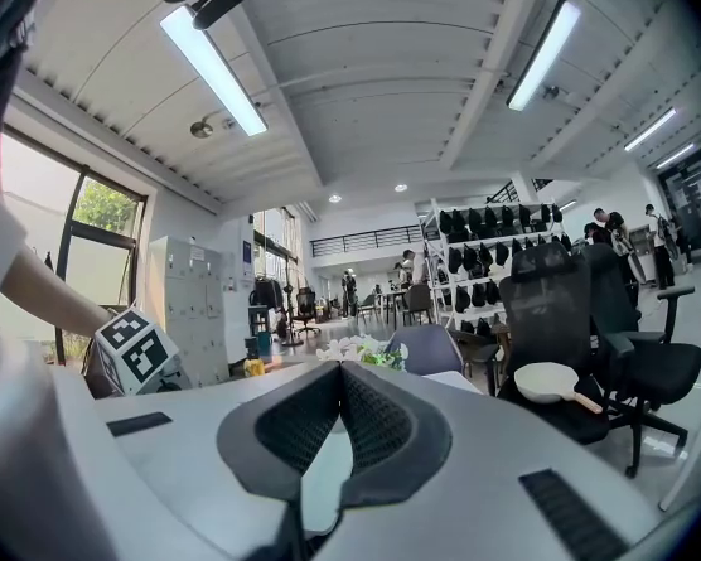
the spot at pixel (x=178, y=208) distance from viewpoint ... 2.1m
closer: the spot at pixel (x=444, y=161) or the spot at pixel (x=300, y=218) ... the spot at pixel (x=444, y=161)
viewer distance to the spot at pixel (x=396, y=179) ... 2.6m
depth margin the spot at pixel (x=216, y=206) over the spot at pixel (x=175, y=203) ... 0.7m
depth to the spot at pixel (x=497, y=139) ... 2.0m
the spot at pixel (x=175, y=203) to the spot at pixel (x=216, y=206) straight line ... 0.8m
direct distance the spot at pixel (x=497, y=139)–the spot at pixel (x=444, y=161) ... 0.9m
